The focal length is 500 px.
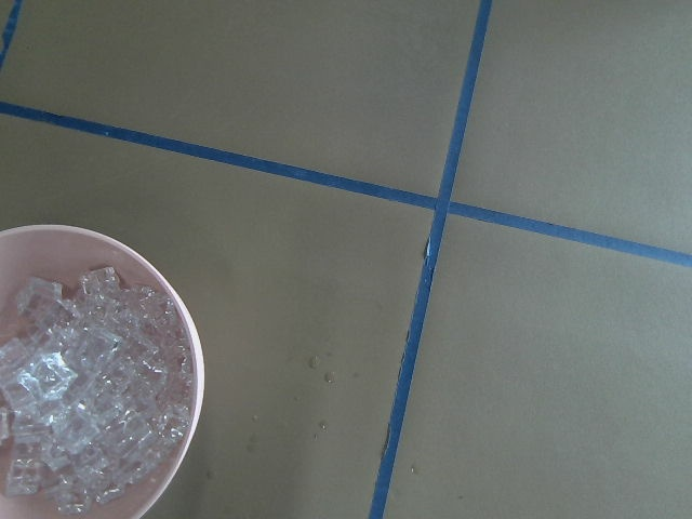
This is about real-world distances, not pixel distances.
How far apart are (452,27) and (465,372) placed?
294 mm

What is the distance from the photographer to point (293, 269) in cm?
40.7

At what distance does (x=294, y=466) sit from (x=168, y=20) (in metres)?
0.391

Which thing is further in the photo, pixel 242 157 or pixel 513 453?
pixel 242 157

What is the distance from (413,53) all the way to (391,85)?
35mm

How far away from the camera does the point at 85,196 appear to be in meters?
0.417

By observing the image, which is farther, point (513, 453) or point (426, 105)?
point (426, 105)

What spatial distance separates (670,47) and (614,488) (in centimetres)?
37.2

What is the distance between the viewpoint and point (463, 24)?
435 mm

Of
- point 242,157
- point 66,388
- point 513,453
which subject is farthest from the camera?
point 242,157

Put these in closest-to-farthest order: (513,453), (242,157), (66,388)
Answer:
(66,388) → (513,453) → (242,157)

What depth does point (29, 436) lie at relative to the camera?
34.7 centimetres

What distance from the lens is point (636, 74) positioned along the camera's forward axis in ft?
1.406

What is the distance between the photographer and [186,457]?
1.275ft

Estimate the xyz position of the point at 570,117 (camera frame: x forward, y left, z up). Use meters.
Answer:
(0.424, -0.189, 0.119)

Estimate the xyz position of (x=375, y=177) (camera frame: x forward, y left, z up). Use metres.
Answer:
(0.417, -0.024, 0.067)

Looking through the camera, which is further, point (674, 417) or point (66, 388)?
point (674, 417)

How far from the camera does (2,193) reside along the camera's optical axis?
1.370 feet

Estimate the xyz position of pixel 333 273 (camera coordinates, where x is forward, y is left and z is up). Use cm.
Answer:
(40.7, 1.1, -1.2)

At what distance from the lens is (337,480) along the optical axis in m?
0.385

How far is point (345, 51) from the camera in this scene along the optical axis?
0.433 metres

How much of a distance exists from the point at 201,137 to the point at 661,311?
403 mm

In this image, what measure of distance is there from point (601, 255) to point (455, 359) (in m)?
0.147
